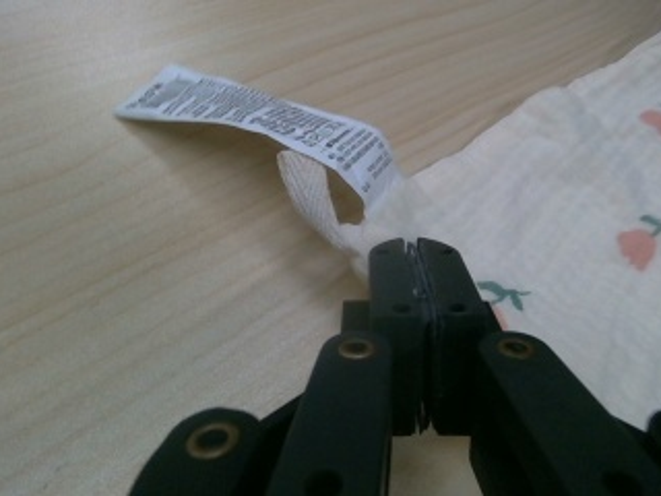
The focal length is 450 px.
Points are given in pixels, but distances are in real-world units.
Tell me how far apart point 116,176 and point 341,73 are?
9.1 cm

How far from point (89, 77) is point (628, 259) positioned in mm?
189

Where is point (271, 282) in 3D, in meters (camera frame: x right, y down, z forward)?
(-0.016, 0.009, 0.123)

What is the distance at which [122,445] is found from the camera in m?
0.098

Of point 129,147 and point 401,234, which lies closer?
point 401,234

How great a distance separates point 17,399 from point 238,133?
9.2cm

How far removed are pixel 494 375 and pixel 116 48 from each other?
0.533ft

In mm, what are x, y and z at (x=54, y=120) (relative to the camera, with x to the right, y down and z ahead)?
(-81, -38, 139)

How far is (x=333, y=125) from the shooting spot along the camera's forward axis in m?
0.117

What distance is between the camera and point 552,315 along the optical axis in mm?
114

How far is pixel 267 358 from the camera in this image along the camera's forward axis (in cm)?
11.2

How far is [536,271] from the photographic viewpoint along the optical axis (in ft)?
0.408

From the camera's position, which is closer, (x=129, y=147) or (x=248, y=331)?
(x=248, y=331)

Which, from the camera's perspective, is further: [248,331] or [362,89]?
[362,89]

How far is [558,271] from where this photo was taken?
5.00 inches

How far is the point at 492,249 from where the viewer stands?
0.127 metres

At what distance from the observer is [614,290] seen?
12.9 centimetres

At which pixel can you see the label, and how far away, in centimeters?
(263, 114), 12.8 centimeters
